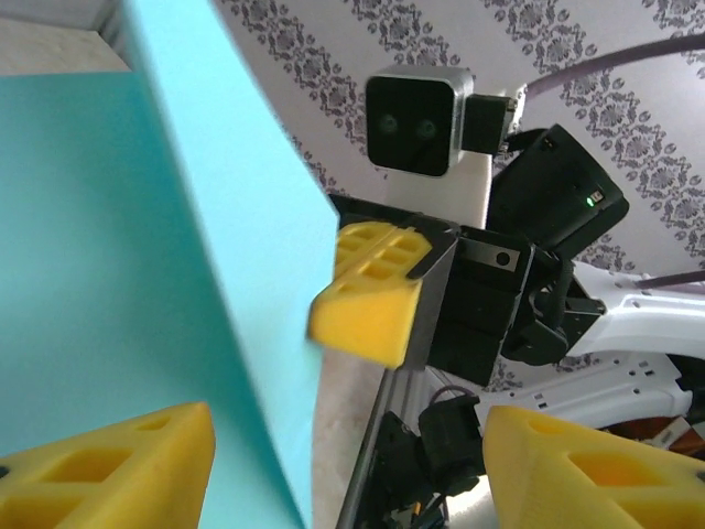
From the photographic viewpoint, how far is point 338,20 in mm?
647

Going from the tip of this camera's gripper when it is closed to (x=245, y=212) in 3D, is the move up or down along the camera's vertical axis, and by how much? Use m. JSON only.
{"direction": "up", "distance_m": 0.048}

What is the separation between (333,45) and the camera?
2.172 feet

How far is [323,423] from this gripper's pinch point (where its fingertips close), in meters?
0.452

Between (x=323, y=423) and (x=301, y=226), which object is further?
(x=323, y=423)

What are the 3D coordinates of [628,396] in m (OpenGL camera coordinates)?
(0.272, -0.123, -0.412)

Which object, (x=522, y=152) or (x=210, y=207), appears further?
(x=522, y=152)

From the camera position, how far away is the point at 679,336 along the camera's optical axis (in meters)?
0.336

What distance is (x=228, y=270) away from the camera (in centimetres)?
10.7

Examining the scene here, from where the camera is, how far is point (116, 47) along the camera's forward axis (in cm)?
70.6

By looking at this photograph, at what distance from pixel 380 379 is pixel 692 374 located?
0.386 meters

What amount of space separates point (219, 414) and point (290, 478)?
0.135 feet

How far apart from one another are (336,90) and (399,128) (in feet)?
1.778

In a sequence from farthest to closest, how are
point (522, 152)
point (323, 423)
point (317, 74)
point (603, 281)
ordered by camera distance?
1. point (317, 74)
2. point (323, 423)
3. point (603, 281)
4. point (522, 152)

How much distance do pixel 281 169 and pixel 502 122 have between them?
4.25 inches

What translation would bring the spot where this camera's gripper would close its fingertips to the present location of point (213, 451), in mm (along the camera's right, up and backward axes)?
(-30, -6, -1)

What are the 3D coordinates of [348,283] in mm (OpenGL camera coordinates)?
(1, -5, -149)

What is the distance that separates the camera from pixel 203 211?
97 mm

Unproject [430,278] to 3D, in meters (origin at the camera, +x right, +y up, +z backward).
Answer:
(0.031, -0.004, -0.156)

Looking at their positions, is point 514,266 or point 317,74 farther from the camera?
point 317,74

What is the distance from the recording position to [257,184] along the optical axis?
0.355ft

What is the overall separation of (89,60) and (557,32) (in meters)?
0.665

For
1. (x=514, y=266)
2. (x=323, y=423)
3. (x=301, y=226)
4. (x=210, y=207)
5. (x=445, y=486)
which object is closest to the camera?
(x=210, y=207)

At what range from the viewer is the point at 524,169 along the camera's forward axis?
9.78 inches

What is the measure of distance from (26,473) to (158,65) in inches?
2.84

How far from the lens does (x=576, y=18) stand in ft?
1.873

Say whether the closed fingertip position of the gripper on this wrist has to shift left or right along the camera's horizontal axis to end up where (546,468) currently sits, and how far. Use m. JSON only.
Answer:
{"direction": "right", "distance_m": 0.031}
